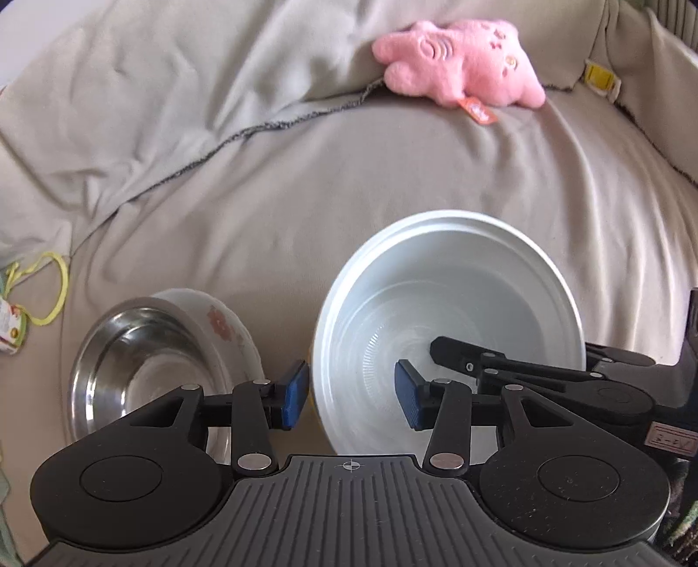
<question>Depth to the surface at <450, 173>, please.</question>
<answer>I'd say 0.325 m.</answer>
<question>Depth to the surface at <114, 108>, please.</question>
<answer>I'd say 0.299 m.</answer>
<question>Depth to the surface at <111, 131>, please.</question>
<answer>I'd say 0.323 m.</answer>
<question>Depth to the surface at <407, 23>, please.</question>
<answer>I'd say 0.344 m.</answer>
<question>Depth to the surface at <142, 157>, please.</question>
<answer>I'd say 0.379 m.</answer>
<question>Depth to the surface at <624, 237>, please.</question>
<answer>I'd say 0.272 m.</answer>
